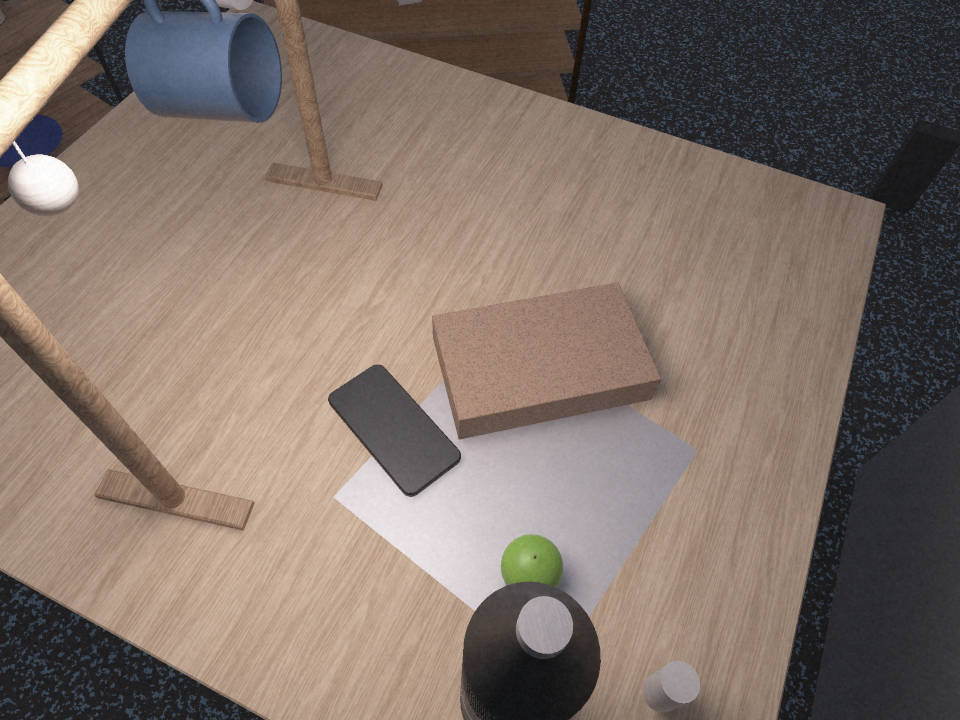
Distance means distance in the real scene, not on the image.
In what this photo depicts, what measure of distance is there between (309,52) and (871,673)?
1340mm

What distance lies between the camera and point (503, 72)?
6.518 feet

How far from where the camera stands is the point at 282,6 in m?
0.757

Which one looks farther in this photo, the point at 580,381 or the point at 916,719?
the point at 916,719

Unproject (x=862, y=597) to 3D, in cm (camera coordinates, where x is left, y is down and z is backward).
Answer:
(-68.0, 42.2, -125.7)

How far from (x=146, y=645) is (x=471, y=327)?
1.489ft

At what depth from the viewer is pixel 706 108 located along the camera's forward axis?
7.098 ft

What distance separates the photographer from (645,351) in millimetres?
799

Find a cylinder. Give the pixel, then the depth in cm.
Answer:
[671,687], 59.3 cm

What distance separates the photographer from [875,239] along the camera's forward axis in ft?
3.175

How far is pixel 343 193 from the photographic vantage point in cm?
97.5

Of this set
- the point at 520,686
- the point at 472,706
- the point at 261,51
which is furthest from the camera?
the point at 261,51

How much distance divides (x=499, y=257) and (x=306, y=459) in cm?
36.2

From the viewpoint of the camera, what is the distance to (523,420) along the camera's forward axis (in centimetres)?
78.3

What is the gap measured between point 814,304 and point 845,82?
1741mm

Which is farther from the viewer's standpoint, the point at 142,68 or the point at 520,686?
the point at 142,68

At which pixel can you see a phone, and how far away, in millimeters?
(394, 430), 780 millimeters

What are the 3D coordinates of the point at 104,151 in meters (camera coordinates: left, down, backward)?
(0.537, -0.298, -1.011)

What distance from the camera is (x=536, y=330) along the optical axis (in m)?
0.810
